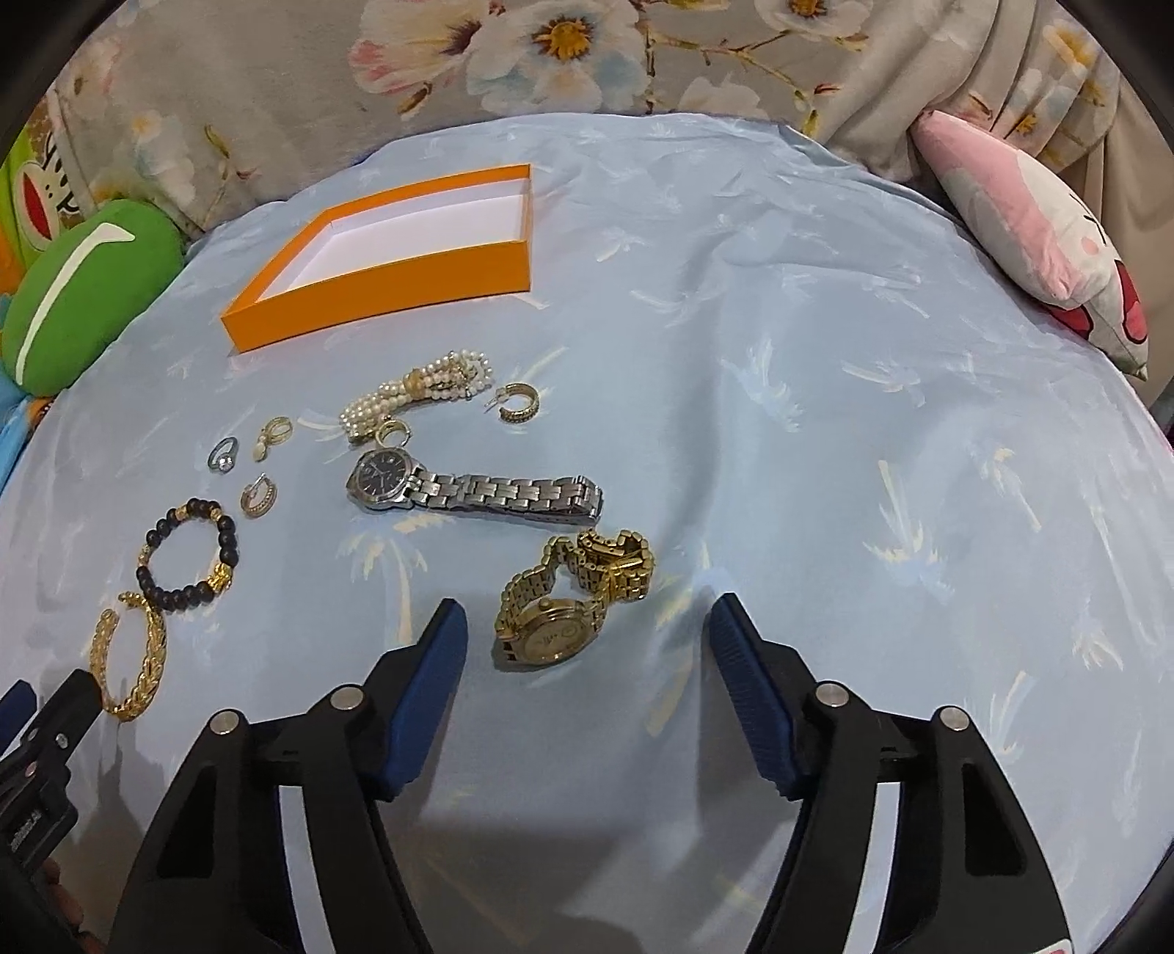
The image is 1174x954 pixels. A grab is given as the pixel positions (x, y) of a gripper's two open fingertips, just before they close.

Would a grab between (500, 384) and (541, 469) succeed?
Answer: No

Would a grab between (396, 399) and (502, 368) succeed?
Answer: No

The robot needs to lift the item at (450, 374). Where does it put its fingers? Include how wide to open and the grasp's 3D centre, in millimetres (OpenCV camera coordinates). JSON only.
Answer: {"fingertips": [[423, 358], [439, 426]], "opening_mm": 49, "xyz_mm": [-66, -44, 178]}

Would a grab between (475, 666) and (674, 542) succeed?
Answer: Yes

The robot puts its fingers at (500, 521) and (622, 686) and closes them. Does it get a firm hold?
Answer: Yes

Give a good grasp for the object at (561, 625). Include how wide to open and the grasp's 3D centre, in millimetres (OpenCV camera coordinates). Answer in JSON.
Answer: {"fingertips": [[432, 636], [712, 547]], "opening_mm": 84, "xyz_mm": [-4, 27, 123]}

